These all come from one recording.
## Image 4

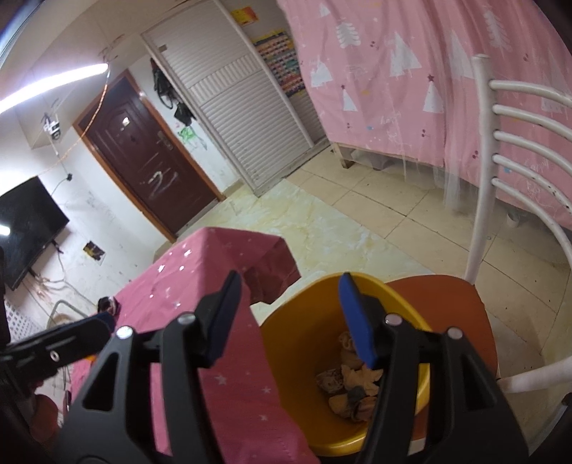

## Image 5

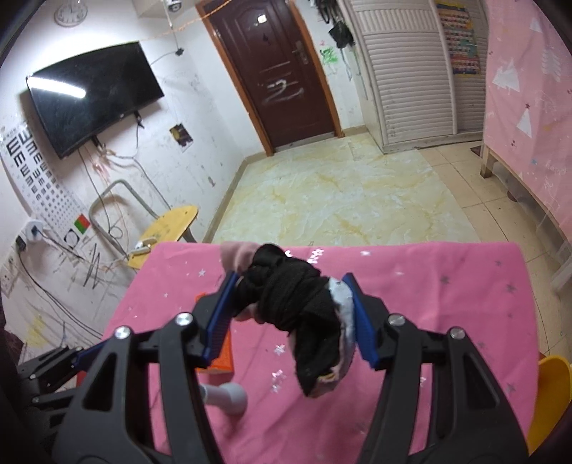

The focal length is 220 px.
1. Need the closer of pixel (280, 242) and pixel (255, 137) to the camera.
Pixel (280, 242)
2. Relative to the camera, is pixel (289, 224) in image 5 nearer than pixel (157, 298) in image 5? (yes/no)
No
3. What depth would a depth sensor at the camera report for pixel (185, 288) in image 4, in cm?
Around 25.2 cm
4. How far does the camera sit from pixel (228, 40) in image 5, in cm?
Around 156.5 cm
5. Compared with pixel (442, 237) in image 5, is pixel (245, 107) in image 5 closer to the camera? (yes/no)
No
